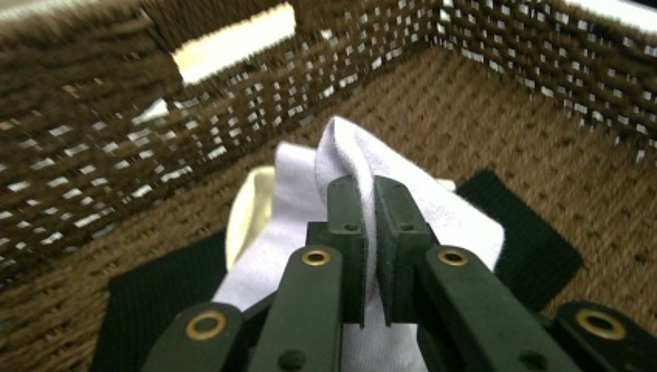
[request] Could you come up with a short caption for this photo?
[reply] A robot gripper pinches a pale cloth inside a brown woven basket.
[request] How far are the white cloth at (457,222) and the cream cloth at (245,210) from each other?
[reply] about 4.1in
[request] How much distance separates the camera from the white cloth at (457,222)?
[reply] about 4.7in
[request] what depth is the black cloth at (527,239) at
[reply] about 6.8in
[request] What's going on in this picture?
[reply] A dark gripper is holding a pale, whitish cloth above some black and cream fabric in a brown woven basket.
[request] Can you tell how far point (309,258) is from the camera?
[reply] about 2.8in
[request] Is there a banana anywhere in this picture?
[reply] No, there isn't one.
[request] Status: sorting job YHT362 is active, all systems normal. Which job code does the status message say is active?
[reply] YHT362
